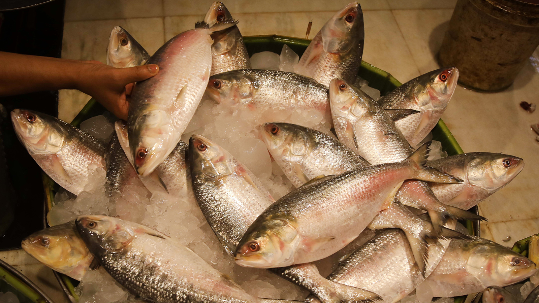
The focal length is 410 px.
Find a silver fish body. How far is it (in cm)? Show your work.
Location: (169, 97)
Endpoints: (136, 170), (206, 26)
Size in the image = sqrt((206 - 136)**2 + (170 - 26)**2) = 160 px
Physical size ~ 28.0 cm
Depth = focal length * physical size / size in the image = 410 * 28.0 / 160 = 71.8 cm
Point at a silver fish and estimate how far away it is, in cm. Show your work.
Location: (328, 212)
Endpoints: (236, 259), (428, 151)
Size in the image = sqrt((428 - 236)**2 + (259 - 151)**2) = 220 px
Physical size ~ 37.0 cm
Depth = focal length * physical size / size in the image = 410 * 37.0 / 220 = 69.0 cm
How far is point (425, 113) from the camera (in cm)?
90.8
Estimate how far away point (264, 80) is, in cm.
87.9
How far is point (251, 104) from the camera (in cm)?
87.8
